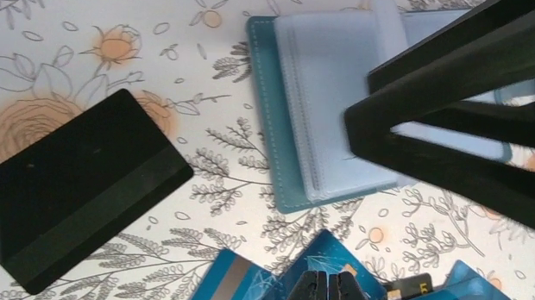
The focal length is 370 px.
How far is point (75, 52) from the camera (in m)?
0.17
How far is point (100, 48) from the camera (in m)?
0.17
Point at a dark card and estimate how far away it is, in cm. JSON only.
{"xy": [50, 204], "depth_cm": 16.4}
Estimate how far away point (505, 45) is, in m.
0.08
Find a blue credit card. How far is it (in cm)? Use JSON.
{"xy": [236, 283], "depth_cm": 18.7}
